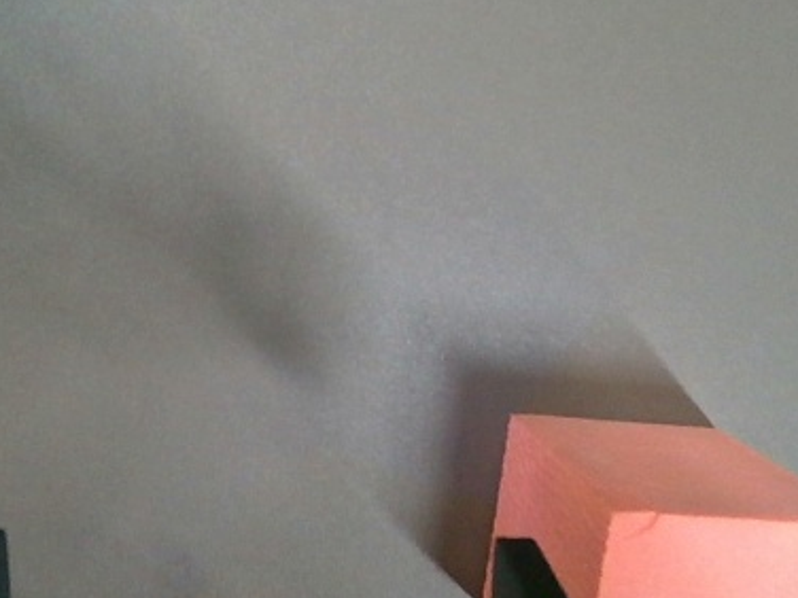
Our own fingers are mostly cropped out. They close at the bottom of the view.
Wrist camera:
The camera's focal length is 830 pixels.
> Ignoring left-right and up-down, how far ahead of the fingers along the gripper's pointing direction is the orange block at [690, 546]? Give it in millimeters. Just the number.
6
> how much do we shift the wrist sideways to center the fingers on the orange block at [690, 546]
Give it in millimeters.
right: 91
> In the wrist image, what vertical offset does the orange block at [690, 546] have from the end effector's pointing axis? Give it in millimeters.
up: 4
